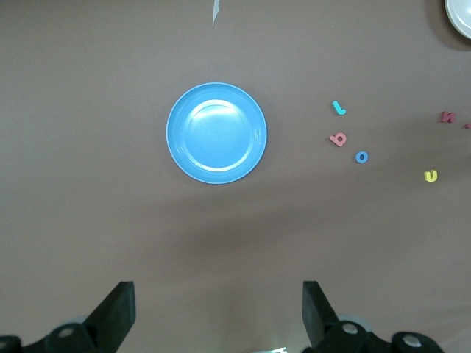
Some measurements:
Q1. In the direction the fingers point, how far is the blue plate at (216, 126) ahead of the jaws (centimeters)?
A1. 42.6 cm

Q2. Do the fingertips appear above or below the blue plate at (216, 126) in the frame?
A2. below

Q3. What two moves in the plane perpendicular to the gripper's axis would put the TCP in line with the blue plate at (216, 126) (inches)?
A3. 1.3 in to the left / 5.2 in up

